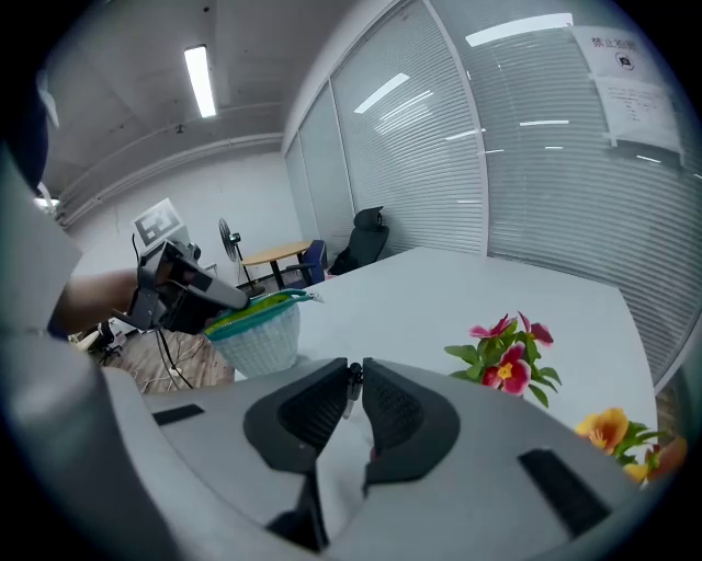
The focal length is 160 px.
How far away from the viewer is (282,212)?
9.857 feet

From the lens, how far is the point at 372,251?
1.058 metres

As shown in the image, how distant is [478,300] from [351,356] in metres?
0.361

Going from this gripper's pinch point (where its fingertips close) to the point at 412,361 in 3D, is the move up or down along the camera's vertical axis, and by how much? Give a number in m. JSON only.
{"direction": "down", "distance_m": 0.099}

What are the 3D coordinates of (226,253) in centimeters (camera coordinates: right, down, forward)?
(-244.0, -46.5, 268.2)

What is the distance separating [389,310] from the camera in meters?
0.437

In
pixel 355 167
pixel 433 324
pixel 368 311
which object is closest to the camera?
pixel 433 324

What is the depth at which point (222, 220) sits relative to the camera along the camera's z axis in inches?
92.64

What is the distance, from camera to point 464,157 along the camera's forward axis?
1.905ft

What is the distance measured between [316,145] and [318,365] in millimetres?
2260

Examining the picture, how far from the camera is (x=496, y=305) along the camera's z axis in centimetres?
34.8

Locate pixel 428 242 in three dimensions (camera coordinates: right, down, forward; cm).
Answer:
(44.3, -21.4, 94.1)

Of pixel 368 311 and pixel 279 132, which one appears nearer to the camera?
pixel 368 311

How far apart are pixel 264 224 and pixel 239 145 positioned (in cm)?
154.5

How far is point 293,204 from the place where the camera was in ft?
10.043

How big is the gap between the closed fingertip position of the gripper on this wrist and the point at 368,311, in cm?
35.1

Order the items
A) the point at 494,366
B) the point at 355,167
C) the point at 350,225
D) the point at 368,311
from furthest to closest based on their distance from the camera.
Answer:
the point at 350,225 > the point at 355,167 > the point at 368,311 > the point at 494,366

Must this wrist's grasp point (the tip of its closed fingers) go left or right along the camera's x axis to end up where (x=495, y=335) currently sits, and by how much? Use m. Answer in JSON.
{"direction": "right", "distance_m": 0.152}

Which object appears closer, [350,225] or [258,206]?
[350,225]

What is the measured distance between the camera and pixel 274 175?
9.037 feet

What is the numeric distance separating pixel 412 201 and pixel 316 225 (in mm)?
1772

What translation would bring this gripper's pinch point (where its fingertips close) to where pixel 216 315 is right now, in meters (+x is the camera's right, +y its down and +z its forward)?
(-0.187, -0.001, 0.085)

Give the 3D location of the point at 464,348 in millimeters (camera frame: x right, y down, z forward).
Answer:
(133, 87, 171)

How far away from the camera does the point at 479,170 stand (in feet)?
1.810

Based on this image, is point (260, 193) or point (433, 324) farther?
point (260, 193)

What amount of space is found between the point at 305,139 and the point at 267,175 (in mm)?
1393

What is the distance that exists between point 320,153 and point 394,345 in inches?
81.57
